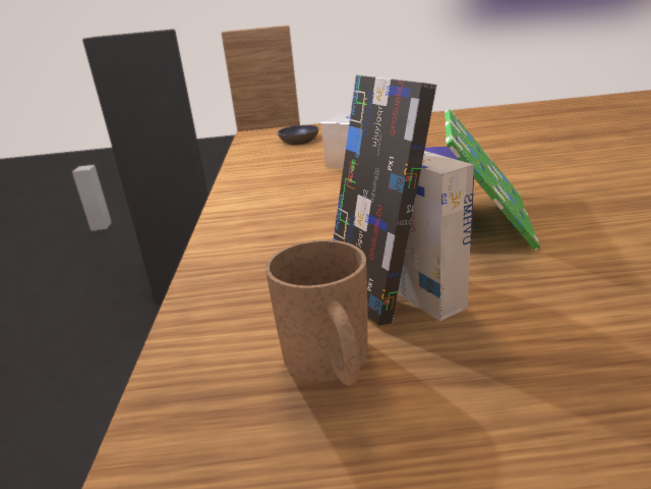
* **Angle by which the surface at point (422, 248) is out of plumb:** 0 degrees
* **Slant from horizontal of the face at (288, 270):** 89 degrees
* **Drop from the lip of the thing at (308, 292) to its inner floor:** 8 cm
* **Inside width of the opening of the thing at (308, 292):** 7 cm
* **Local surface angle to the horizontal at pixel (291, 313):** 88 degrees
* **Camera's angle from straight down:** 64 degrees
